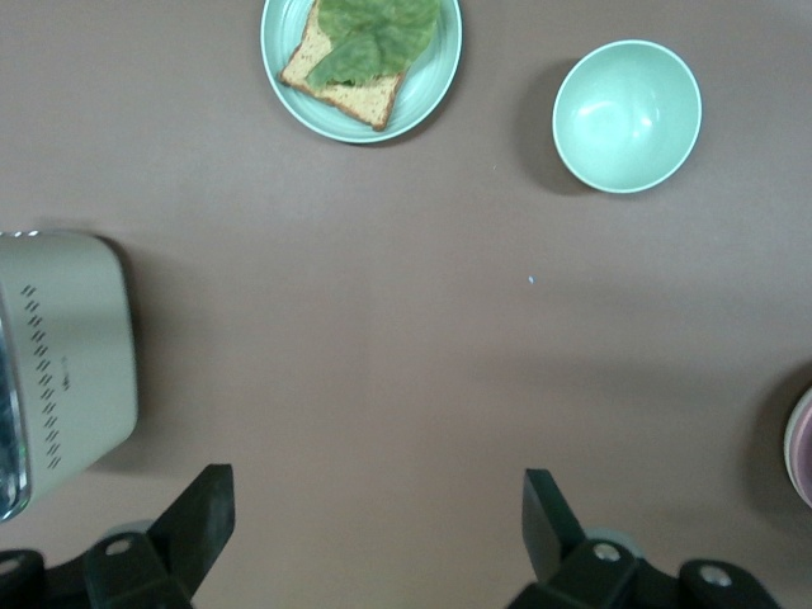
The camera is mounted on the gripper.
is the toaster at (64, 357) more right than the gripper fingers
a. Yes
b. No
b
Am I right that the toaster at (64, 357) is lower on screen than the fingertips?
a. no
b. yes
a
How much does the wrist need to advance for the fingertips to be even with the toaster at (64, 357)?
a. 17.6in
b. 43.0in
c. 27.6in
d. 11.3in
d
